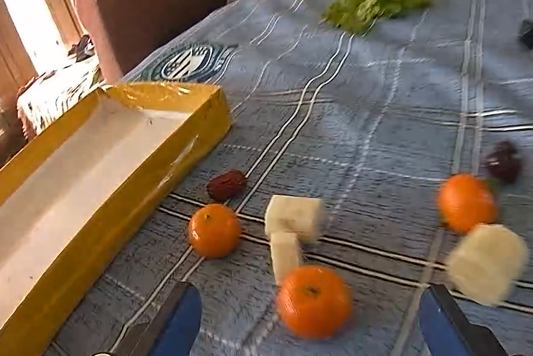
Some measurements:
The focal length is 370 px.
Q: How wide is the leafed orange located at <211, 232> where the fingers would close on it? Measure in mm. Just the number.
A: 34
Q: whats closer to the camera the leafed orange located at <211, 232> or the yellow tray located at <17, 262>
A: leafed orange
